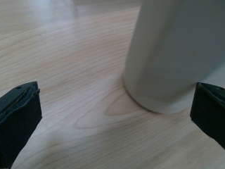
**Tell me the distance between the camera and the cup at (183, 53). No need to be exact.**
98 millimeters

**Say the depth of the spot at (190, 153). No need to be exact.**
135 millimeters

**Looking at this photo, would you say the spot at (83, 162) is nearer to the camera than the spot at (168, 110)?**
yes

**Camera distance of the spot at (183, 124)? No need to be exact.**
148 millimeters

**distance from the cup at (183, 53) to the spot at (22, 55)? No need to be exact.**
154 millimeters

**Estimate how far the spot at (168, 110) lies from the spot at (183, 124) in the physical scene. No need to be exact.**
20 millimeters

